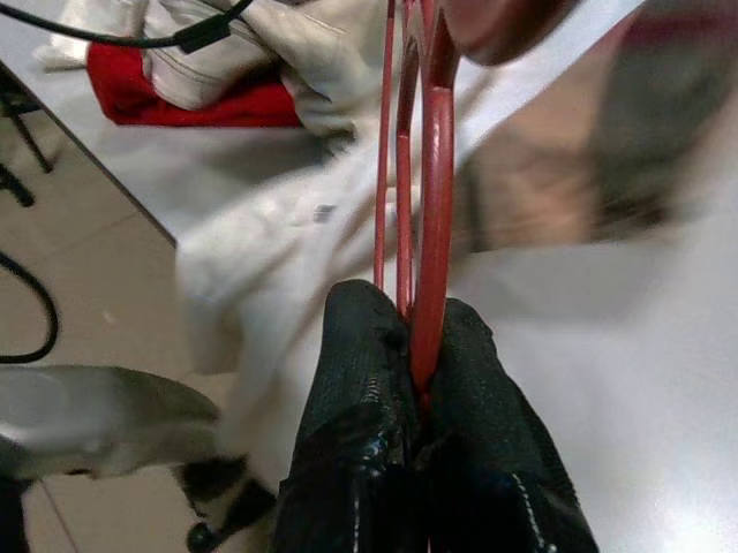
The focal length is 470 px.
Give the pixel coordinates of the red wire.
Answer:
(429, 207)

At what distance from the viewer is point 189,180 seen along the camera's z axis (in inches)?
14.48

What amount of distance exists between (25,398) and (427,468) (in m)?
0.421

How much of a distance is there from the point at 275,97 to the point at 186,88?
2.95 inches

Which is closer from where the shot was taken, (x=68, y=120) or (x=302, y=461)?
(x=302, y=461)

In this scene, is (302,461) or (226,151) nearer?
(302,461)

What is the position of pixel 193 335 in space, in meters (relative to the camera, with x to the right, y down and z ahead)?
(-0.114, 0.042, 0.297)

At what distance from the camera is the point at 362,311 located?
7.6 centimetres

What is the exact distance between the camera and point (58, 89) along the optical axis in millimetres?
440

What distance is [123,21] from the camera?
0.461 meters

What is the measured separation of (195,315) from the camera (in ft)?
0.951

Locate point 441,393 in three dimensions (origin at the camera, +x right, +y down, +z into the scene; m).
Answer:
(0.010, 0.018, 0.066)

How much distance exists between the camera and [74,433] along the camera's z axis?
1.272 feet

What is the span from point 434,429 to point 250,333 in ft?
0.726

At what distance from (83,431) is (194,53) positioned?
33.5 centimetres

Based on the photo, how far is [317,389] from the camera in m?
0.065

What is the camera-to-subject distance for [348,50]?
1.146ft

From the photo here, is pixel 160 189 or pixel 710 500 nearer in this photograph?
pixel 710 500
